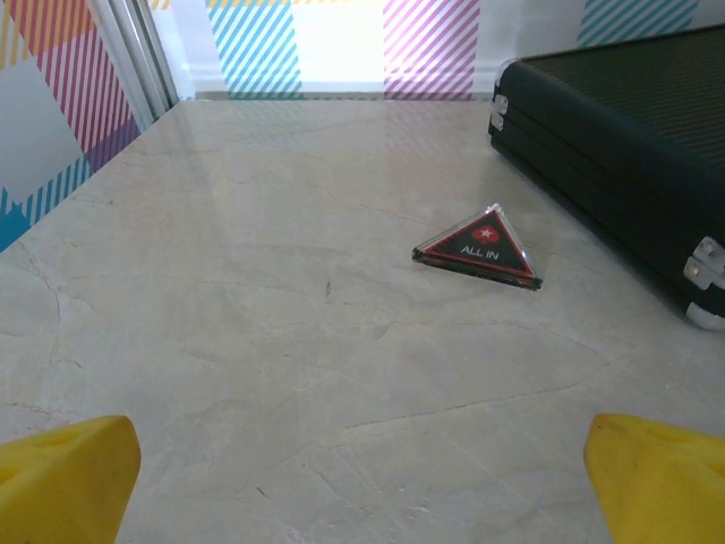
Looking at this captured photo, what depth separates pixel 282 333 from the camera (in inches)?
8.64

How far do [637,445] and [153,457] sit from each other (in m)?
0.169

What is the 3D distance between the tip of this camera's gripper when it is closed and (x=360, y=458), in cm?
8.6

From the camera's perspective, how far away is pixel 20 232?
366mm

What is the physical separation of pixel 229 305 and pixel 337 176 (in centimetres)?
13.9

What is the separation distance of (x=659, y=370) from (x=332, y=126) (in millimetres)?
309

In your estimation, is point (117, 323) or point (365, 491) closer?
point (365, 491)

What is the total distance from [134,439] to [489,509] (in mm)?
121

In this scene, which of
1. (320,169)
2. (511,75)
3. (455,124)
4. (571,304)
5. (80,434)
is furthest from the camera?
(455,124)

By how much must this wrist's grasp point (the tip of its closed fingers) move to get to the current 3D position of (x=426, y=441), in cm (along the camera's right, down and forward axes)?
(2.7, 3.1, 8.1)

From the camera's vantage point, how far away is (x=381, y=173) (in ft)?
1.074

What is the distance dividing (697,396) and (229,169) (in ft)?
1.057

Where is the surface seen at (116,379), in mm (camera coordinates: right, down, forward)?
(-112, 49, 206)

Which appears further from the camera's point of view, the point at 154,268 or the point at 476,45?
the point at 476,45

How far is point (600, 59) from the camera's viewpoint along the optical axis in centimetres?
28.6

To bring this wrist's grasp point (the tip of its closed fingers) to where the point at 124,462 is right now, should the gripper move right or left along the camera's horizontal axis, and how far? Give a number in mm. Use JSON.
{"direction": "left", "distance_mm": 48}

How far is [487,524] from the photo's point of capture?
0.493 feet

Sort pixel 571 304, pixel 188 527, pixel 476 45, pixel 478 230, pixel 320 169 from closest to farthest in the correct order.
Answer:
pixel 188 527 < pixel 571 304 < pixel 478 230 < pixel 320 169 < pixel 476 45

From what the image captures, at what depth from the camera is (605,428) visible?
0.287ft

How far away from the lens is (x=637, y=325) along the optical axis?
0.208 meters

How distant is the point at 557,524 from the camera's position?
0.489ft

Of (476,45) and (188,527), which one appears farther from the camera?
(476,45)

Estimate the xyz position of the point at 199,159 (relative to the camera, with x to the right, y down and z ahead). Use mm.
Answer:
(-130, -95, 368)

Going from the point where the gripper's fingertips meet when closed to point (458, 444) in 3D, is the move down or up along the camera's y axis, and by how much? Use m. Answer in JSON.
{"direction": "down", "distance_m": 0.031}

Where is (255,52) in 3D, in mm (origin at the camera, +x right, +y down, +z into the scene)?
(-104, -229, 459)

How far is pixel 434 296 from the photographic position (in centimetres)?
23.1

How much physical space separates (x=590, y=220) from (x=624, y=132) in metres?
0.050
